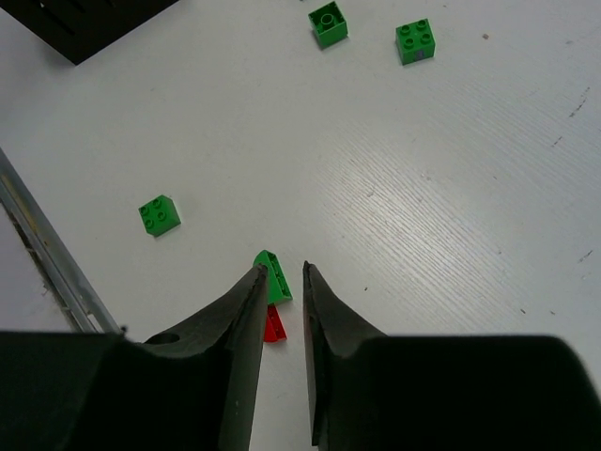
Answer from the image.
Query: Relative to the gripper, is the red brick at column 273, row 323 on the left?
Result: Yep.
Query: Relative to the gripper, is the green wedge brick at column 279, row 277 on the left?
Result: Yep.
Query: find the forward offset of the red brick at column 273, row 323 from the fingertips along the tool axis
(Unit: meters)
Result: 0.064m.
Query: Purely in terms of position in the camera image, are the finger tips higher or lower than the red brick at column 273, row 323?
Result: Higher.
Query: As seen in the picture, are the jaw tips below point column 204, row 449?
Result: Nope.
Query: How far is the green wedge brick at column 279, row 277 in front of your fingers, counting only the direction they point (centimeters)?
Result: 10.2cm.
